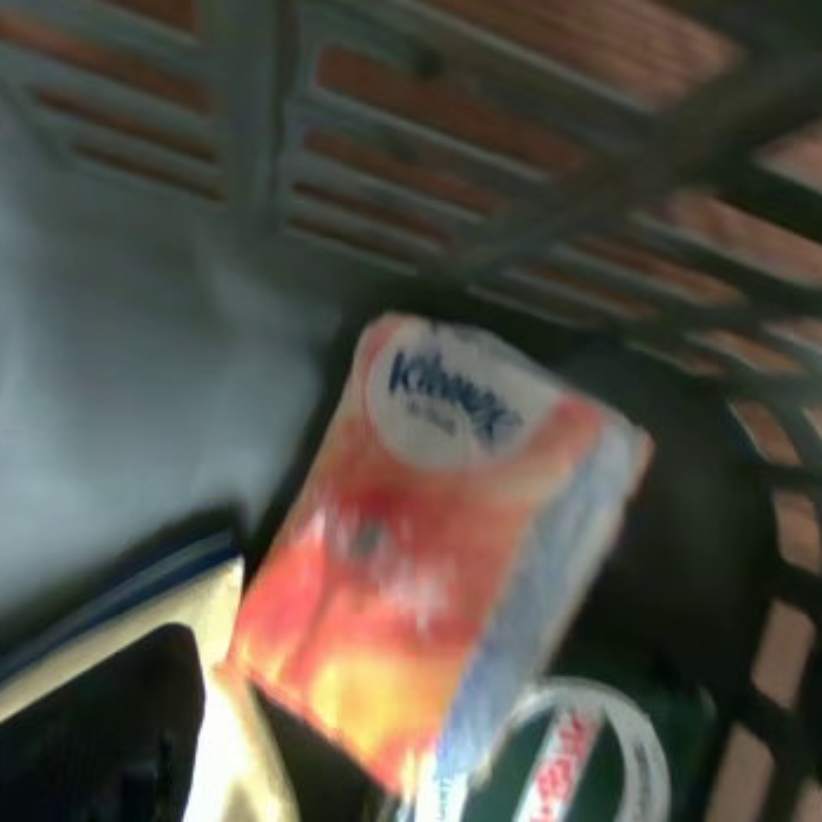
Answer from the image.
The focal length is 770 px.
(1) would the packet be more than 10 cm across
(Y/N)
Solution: N.
